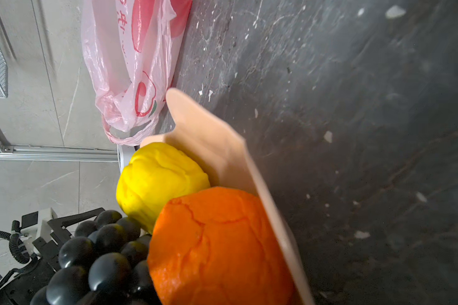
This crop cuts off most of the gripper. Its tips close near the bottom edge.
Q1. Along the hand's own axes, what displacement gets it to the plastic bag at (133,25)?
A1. 3.1 inches left; 5.0 inches up; 9.0 inches forward

